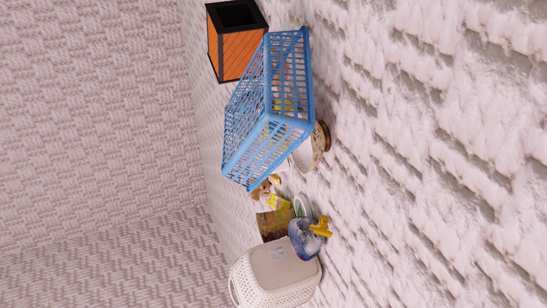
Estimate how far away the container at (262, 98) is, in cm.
89.0
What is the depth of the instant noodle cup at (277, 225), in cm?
114.8
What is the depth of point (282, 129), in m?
0.977
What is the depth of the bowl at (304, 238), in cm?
97.9
